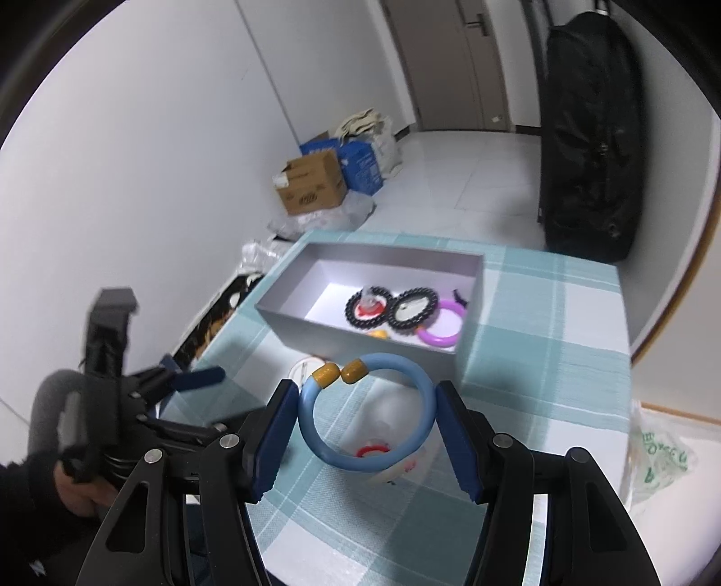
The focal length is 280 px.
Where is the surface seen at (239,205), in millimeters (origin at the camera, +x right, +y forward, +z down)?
(-550, 1044, -461)

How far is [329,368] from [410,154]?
1981 millimetres

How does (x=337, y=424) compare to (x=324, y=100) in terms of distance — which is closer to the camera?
(x=337, y=424)

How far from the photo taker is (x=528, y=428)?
162mm

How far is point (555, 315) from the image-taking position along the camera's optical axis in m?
0.212

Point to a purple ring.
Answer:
(442, 329)

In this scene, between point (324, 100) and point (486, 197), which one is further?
point (324, 100)

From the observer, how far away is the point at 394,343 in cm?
17.4

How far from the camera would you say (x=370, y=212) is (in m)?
1.276

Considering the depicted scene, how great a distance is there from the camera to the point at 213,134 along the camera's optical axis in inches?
32.40

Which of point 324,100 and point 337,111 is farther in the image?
point 337,111

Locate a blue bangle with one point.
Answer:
(316, 440)

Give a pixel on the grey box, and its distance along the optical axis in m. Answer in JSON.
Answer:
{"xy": [361, 345], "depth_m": 0.196}

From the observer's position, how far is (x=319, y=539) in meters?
0.147

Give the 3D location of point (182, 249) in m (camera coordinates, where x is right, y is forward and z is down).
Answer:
(-0.709, 0.880, -0.246)

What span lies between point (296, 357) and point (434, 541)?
207mm

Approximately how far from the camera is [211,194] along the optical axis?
916 millimetres

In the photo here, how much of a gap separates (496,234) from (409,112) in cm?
181.1

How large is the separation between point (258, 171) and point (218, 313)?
65.1cm

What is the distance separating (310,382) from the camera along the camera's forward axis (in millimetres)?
118
